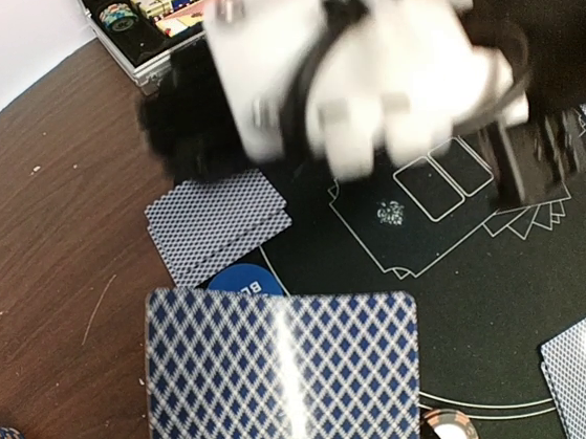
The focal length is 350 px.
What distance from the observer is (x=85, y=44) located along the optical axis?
384 mm

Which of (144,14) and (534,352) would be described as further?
(144,14)

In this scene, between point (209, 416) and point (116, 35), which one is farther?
point (116, 35)

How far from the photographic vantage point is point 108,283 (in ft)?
0.729

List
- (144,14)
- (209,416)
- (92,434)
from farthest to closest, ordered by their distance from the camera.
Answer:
(144,14), (92,434), (209,416)

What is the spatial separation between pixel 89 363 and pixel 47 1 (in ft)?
1.427

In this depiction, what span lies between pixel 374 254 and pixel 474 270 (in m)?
0.067

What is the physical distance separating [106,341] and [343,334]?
19.9 cm

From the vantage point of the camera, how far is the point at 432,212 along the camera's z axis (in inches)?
8.85

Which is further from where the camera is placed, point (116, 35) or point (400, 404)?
point (116, 35)

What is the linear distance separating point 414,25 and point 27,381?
30.1cm

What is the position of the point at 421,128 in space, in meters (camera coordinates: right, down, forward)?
(0.024, -0.017, 0.062)

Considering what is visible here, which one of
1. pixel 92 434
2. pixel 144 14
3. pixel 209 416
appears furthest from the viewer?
pixel 144 14

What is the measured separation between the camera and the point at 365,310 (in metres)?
0.072

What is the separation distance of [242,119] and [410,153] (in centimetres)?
3.2

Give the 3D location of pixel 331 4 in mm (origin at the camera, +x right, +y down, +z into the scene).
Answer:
(8, -44, 63)

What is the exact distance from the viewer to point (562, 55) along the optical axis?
0.203 feet

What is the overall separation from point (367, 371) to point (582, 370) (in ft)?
0.688

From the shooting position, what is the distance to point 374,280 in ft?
0.679

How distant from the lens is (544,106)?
3.07 inches

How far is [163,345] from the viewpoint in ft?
0.198

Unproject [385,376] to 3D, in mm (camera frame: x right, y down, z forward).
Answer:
(19, 33, 67)

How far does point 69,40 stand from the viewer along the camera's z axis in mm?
378
